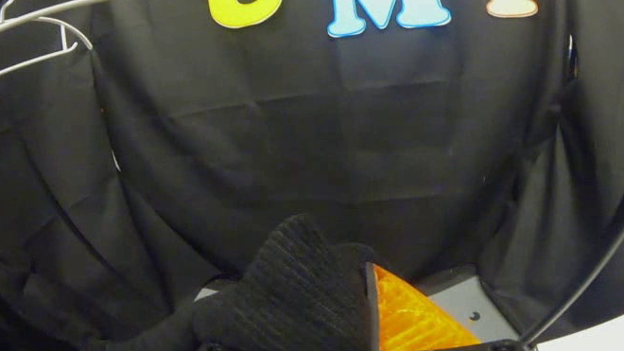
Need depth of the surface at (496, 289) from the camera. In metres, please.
The z-distance from the camera to the surface at (496, 289) is 0.99 m.
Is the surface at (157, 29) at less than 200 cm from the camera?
Yes.
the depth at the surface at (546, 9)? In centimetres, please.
The range from the camera to the surface at (546, 9) is 54 cm.
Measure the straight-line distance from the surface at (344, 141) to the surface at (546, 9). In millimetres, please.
The direct distance between the surface at (344, 141) and the surface at (546, 9) works out to 772 mm.
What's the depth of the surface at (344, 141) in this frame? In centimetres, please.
Relative to the camera, the surface at (344, 141) sits at a depth of 87 cm.
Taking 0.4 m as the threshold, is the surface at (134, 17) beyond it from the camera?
Yes.
